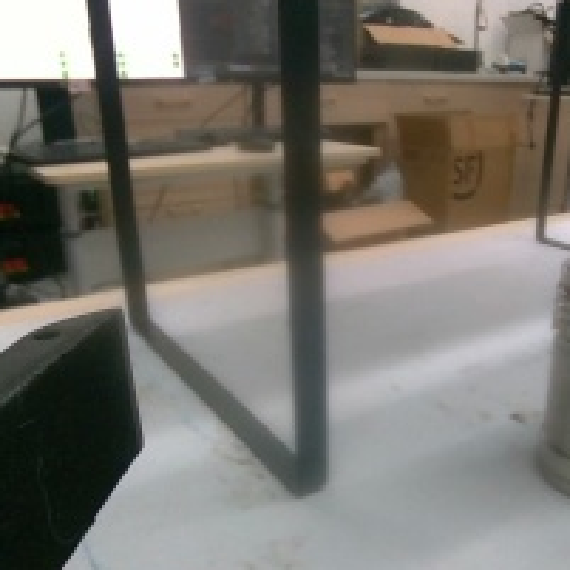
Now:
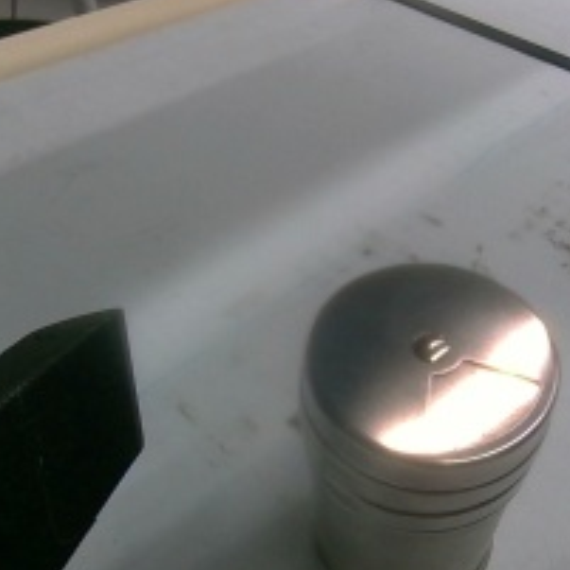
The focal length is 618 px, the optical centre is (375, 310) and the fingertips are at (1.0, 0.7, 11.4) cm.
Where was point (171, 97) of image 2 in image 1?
[407, 281]
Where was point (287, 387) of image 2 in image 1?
[506, 402]
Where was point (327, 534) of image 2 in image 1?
[560, 406]
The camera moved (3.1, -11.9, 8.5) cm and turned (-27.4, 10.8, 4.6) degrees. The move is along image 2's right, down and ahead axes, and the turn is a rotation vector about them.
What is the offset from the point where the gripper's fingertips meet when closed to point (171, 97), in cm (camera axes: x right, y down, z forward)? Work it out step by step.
Match in image 1: (407, 281)
Lens distortion: small
Corrected for the turn = (407, 281) rotated by (27.4, -10.8, -4.6) degrees = (267, -48)
Shift in y = -48 − 97 = -145 px
Pixels from centre = -48 − 310 = -358 px
Depth = (focal length × move down − pixels from centre × move ahead) ÷ shift = (618 × (-11.9) − (-358) × 8.5) ÷ (-145) = (-7354.2 − (-3043)) ÷ (-145) = -4311.2 ÷ (-145) = 29.7 cm
Right of the camera = (x − centre x) × depth ÷ focal length = (171 − 375) × 29.7 ÷ 618 = -9.8 cm
Down from the camera = (y − centre y) × depth ÷ focal length = (97 − 310) × 29.7 ÷ 618 = -10.2 cm
Offset = (right, down, depth) − fingertips = (-9.8, -10.2, 29.7) − (1.0, 0.7, 11.4) = (-10.8, -10.9, 18.3) cm
Between the fingers? no
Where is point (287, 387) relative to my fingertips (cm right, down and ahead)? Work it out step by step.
Match in image 1: (506, 402)
Lens distortion: small
Corrected for the turn = (506, 402) rotated by (27.4, -10.8, -4.6) degrees = (384, 92)
Shift in y = 92 − 387 = -295 px
Pixels from centre = 92 − 310 = -218 px
Depth = (focal length × move down − pixels from centre × move ahead) ÷ shift = (618 × (-11.9) − (-218) × 8.5) ÷ (-295) = (-7354.2 − (-1853)) ÷ (-295) = -5501.2 ÷ (-295) = 18.6 cm
Right of the camera = (x − centre x) × depth ÷ focal length = (287 − 375) × 18.6 ÷ 618 = -2.6 cm
Down from the camera = (y − centre y) × depth ÷ focal length = (387 − 310) × 18.6 ÷ 618 = 2.3 cm
Offset = (right, down, depth) − fingertips = (-2.6, 2.3, 18.6) − (1.0, 0.7, 11.4) = (-3.6, 1.6, 7.2) cm
Between the fingers? no
